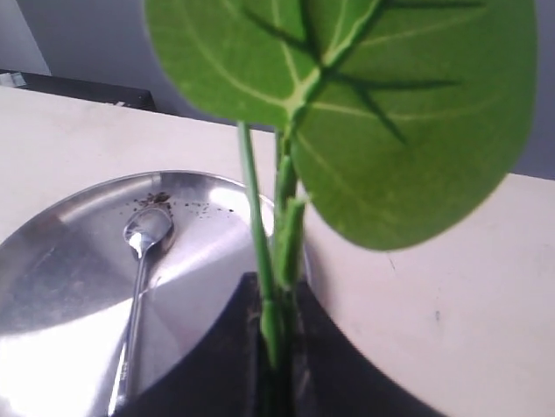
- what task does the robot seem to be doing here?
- Holding or moving a leafy green plant
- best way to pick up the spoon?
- Grip it by the thin handle and lift it gently off the metal surface.
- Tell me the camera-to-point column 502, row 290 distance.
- 28.7 centimetres
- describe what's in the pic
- A green plant with a big leaf stands upright close to the camera, with a spoon on a round shiny metal plate behind it on a pale table.
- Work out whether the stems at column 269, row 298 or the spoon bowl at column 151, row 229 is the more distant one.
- The spoon bowl
